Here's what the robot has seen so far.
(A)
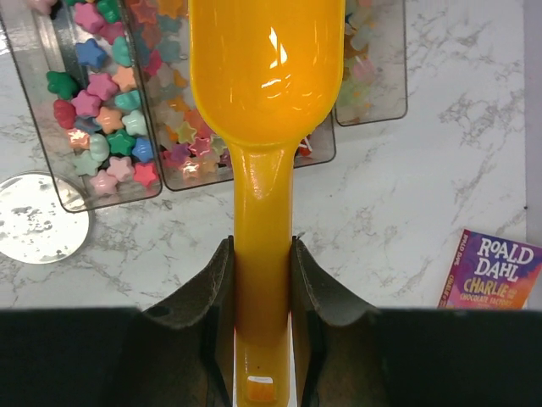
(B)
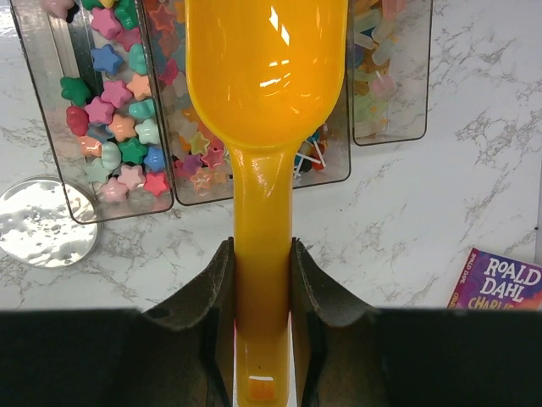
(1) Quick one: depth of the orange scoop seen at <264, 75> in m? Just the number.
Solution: 0.120
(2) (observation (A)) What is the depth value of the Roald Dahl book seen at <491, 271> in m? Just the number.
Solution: 0.459
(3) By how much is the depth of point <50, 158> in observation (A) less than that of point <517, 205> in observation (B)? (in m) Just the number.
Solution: 0.152
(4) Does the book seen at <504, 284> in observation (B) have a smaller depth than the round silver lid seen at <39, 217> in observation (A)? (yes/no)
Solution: no
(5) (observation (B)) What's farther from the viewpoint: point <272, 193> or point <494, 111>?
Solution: point <494, 111>
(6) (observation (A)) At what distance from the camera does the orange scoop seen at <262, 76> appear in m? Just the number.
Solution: 0.119
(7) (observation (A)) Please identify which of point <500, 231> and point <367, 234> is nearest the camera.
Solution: point <367, 234>
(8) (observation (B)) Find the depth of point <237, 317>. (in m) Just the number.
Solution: 0.126
